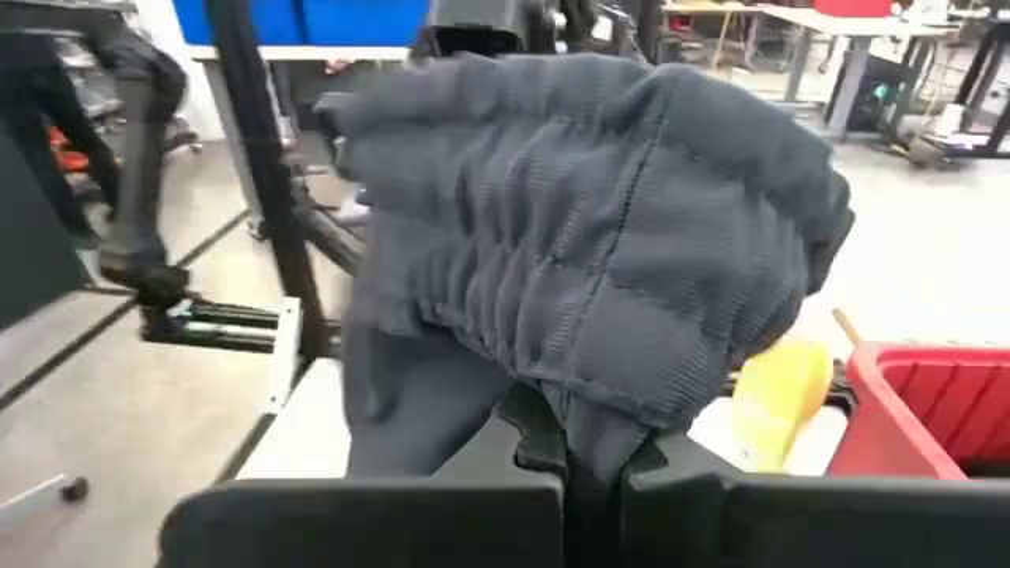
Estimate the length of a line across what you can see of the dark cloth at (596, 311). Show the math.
Physical span ≈ 6.8 cm
Endpoints: (593, 55), (599, 478)
Span in pixels = √((599 − 593)² + (478 − 55)²) = 423 px
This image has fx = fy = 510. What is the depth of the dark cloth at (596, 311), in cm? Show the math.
Depth = focal length × physical span / span in pixels = 510 × 6.8 / 423 = 8.2 cm
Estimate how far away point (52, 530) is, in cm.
143.6
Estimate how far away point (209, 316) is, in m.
0.787
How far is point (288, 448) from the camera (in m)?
0.604
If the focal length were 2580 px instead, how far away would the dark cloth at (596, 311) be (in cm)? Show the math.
Depth = focal length × physical span / span in pixels = 2580 × 6.8 / 423 = 41.5 cm
